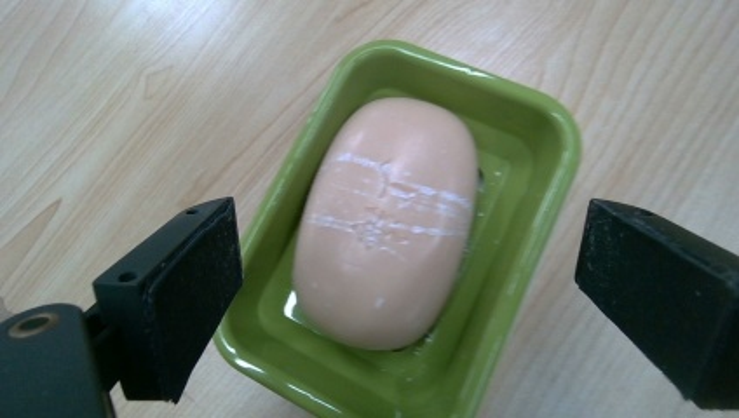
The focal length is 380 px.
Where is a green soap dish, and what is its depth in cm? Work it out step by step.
Position in the image: (422, 380)
Opposite edges: (270, 188), (523, 292)
Apparent size = √((523 − 270)² + (292 − 188)²) = 274 px
Actual size ≈ 9.2 cm
Depth = focal length × actual size ÷ apparent size = 380 × 9.2 ÷ 274 = 12.8 cm
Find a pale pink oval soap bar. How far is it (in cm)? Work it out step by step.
Position in the image: (384, 232)
Opposite edges: (350, 343), (421, 101)
Apparent size = √((421 − 350)² + (343 − 101)²) = 252 px
Actual size ≈ 8.9 cm
Depth = focal length × actual size ÷ apparent size = 380 × 8.9 ÷ 252 = 13.4 cm
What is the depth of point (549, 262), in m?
0.153
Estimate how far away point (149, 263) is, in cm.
6.6
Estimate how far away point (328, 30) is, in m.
0.188
